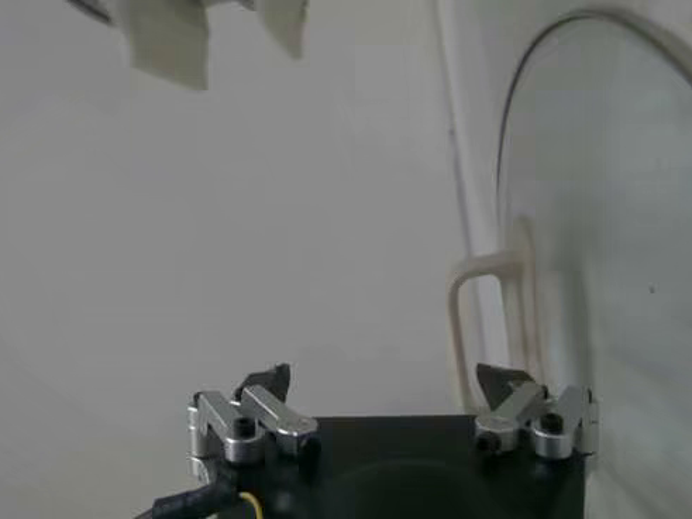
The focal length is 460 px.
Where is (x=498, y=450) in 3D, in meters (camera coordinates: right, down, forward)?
(0.051, 0.063, 0.151)

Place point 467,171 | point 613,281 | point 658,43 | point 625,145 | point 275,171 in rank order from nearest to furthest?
point 658,43, point 625,145, point 613,281, point 467,171, point 275,171

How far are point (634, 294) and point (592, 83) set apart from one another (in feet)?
0.305

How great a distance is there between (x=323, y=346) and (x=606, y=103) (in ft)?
1.493

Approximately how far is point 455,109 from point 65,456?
67.8cm

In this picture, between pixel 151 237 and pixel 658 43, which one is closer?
pixel 658 43

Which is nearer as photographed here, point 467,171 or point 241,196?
point 467,171

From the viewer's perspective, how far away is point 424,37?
1.703 feet

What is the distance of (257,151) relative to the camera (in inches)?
21.77

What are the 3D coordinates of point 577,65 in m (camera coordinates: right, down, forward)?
(0.107, -0.090, 0.210)

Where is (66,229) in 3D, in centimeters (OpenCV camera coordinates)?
(-34.5, -3.7, 58.0)

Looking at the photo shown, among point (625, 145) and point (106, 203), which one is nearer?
point (625, 145)

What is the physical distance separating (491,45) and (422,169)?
21.6cm

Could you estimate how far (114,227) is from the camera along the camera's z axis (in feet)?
1.898

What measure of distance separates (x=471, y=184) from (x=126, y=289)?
0.440m

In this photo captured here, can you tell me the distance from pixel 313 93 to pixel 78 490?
62.1cm

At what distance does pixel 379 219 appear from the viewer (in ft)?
1.821

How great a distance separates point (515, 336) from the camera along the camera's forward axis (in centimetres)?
38.1

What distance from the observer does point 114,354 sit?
1.992 feet

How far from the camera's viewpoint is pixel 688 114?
143mm

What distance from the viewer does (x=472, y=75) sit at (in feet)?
1.308

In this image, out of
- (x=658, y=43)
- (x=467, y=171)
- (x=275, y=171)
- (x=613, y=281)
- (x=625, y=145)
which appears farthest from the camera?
(x=275, y=171)

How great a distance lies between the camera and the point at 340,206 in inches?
21.91
